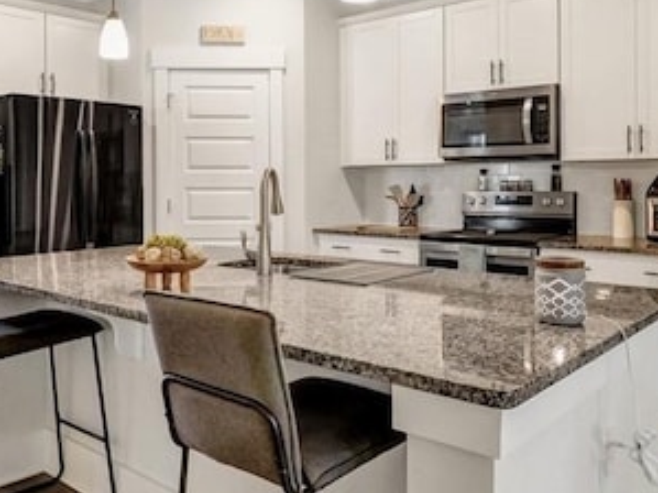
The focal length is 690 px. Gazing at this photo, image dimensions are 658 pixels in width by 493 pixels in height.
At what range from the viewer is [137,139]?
14.5 ft

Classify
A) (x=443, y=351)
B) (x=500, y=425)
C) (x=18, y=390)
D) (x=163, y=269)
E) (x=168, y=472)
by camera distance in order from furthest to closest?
(x=18, y=390) > (x=168, y=472) > (x=163, y=269) > (x=443, y=351) > (x=500, y=425)

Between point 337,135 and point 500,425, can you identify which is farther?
point 337,135

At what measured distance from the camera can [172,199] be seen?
4570 millimetres

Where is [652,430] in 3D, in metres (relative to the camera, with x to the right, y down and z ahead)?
(0.87, 0.49, 1.93)

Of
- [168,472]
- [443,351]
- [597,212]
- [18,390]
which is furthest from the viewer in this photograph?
[597,212]

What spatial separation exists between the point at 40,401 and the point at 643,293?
2250 millimetres

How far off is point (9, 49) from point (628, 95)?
3675 mm

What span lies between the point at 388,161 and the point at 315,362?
345 cm

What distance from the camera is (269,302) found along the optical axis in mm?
1894

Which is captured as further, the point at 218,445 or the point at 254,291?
the point at 254,291

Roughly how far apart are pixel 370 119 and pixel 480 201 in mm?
944

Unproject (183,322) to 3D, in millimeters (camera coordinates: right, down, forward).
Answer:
(-291, 148, 1384)

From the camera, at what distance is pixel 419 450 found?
1.32 metres

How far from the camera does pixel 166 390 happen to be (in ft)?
4.96

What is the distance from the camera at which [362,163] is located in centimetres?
487

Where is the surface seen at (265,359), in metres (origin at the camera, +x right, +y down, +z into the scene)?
(-0.12, 0.20, 1.27)

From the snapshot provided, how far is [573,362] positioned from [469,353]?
0.61ft

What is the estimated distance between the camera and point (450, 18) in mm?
4316

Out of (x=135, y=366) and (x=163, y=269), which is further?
(x=135, y=366)

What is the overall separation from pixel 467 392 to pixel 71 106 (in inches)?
139

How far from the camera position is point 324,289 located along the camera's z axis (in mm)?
2118

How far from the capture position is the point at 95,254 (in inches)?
119
